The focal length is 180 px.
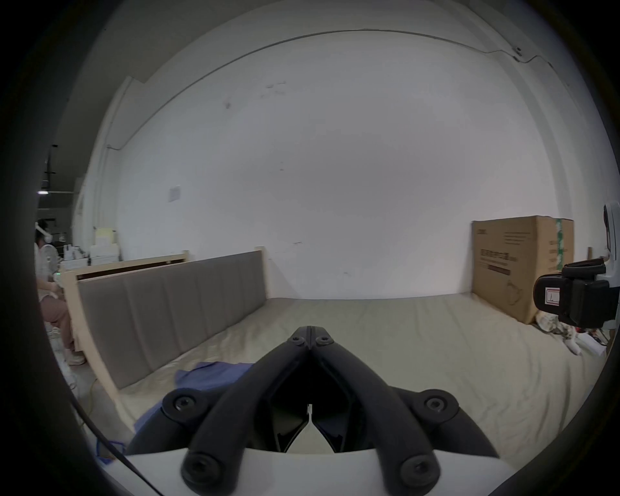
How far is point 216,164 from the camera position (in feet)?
4.568

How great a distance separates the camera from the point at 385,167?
106.5 cm

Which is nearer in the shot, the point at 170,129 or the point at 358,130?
the point at 358,130

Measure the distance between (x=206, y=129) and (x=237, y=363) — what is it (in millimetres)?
2004

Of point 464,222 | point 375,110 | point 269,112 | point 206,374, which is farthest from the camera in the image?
point 269,112

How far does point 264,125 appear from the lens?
1253 millimetres

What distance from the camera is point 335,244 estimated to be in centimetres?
119.0

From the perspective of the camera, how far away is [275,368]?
68mm

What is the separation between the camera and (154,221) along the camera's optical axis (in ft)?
5.547

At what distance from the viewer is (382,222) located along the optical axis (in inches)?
43.41

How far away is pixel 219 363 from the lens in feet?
1.649

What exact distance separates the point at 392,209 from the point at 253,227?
0.993 metres

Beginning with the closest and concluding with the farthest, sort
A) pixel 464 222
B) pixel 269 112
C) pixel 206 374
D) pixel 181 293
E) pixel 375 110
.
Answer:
pixel 206 374, pixel 181 293, pixel 464 222, pixel 375 110, pixel 269 112

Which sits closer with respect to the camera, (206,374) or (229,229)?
(206,374)

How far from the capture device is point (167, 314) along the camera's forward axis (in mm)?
504

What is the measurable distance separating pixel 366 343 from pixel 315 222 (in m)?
0.820

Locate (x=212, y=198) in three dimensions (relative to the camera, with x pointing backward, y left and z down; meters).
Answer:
(-1.417, 0.855, -0.438)

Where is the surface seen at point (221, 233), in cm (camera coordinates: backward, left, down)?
(-140.9, 74.0, -12.7)

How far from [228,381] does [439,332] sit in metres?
0.810

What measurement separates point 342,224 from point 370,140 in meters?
0.621

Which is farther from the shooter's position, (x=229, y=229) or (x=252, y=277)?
(x=229, y=229)

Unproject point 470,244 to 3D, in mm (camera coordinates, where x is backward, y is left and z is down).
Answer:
(-949, -1108, -28)

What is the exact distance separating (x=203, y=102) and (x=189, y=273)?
209.0 centimetres
